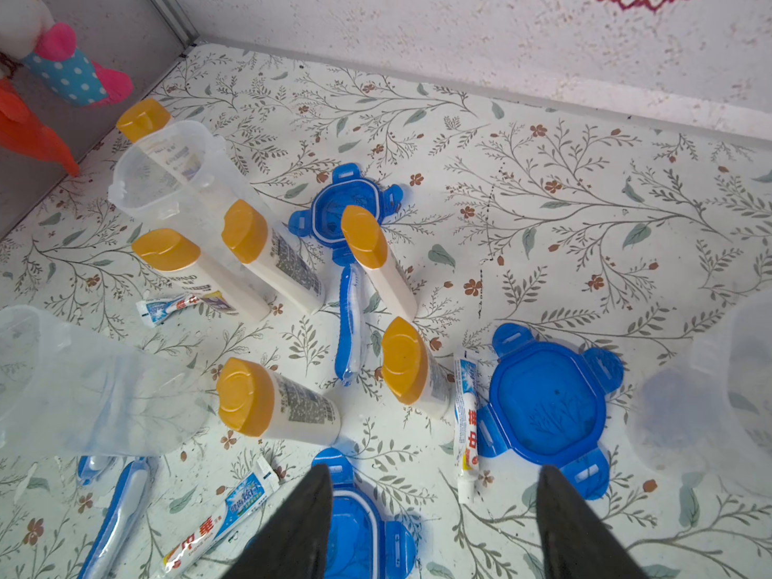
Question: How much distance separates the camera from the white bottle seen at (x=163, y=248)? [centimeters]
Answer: 25.0 cm

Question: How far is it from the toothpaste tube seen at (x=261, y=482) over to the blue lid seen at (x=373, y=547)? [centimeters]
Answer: 10.6 cm

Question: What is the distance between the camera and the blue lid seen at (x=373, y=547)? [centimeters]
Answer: 25.0 cm

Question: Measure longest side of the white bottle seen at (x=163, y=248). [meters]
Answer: 0.119 m

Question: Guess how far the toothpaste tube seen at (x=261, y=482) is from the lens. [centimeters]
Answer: 28.5 cm

